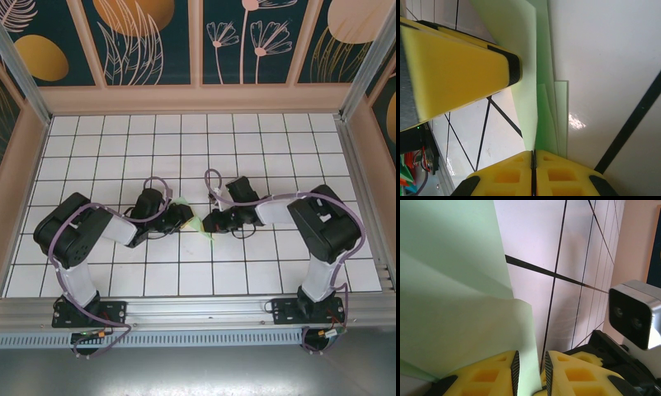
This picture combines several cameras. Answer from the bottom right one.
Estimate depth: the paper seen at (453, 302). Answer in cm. about 6.4 cm
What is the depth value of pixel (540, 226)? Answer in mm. about 110 mm
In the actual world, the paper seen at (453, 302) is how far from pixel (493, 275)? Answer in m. about 0.024 m
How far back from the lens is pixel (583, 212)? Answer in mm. about 185 mm
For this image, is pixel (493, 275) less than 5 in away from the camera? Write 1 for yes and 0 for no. 1
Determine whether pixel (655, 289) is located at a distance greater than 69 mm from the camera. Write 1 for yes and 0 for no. 1
